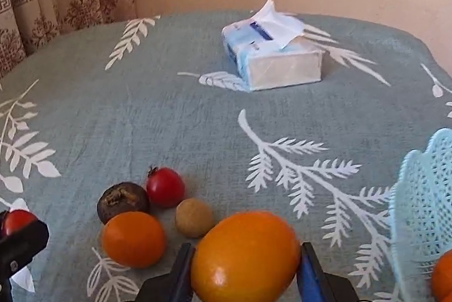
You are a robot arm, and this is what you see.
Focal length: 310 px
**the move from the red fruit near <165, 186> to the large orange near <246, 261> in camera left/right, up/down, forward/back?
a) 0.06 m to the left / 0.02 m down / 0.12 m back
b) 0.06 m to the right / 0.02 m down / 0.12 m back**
b) 0.06 m to the right / 0.02 m down / 0.12 m back

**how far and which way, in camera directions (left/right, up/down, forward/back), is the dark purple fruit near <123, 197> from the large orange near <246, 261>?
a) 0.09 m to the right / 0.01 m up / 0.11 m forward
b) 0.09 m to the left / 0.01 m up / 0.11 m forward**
b) 0.09 m to the left / 0.01 m up / 0.11 m forward

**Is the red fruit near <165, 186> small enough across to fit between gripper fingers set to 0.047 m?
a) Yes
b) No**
a) Yes

